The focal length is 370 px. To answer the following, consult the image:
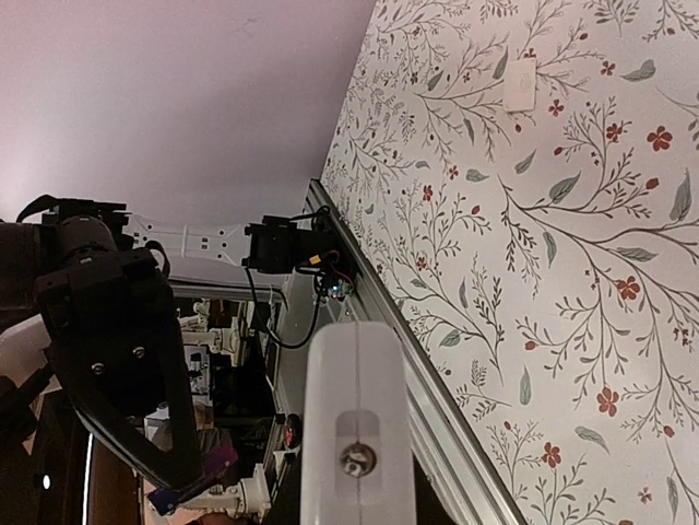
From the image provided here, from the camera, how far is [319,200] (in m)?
0.723

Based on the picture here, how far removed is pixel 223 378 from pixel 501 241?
4.015 metres

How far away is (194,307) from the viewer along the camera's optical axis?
1.322 meters

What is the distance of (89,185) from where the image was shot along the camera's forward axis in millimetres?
631

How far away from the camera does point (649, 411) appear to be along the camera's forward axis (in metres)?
0.161

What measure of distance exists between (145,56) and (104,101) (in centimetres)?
11.7

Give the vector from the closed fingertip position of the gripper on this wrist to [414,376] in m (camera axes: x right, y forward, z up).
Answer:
(0.068, 0.299, -0.074)

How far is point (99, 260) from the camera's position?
5.93 inches

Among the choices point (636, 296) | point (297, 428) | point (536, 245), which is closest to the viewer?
point (636, 296)

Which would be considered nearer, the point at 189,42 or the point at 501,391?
the point at 501,391

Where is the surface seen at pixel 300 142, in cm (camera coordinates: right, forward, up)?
(-10.2, 72.7, 23.9)

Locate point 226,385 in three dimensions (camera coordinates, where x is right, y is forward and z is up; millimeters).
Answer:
(-1350, 3744, -1349)

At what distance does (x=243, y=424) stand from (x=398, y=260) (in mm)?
3458

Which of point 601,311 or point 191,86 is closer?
point 601,311

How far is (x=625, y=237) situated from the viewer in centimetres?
19.3

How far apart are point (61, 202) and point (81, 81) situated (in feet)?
1.586

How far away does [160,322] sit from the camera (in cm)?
16.0

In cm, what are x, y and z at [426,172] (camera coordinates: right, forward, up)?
(8.4, 40.5, 9.9)

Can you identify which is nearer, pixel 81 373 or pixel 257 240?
pixel 81 373

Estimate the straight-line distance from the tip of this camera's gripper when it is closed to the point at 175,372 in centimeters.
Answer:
9.4

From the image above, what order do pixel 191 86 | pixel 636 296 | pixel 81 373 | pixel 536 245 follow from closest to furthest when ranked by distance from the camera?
pixel 81 373 < pixel 636 296 < pixel 536 245 < pixel 191 86

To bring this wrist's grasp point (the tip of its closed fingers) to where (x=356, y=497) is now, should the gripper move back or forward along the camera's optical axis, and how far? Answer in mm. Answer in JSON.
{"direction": "back", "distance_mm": 49}

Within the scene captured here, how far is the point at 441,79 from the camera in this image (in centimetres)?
38.2

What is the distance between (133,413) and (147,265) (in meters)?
0.078

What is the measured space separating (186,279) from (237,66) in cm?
48.6

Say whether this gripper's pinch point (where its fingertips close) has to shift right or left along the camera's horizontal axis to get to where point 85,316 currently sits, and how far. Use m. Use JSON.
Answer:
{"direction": "left", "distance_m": 0.125}

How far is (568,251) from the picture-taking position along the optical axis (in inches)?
9.20
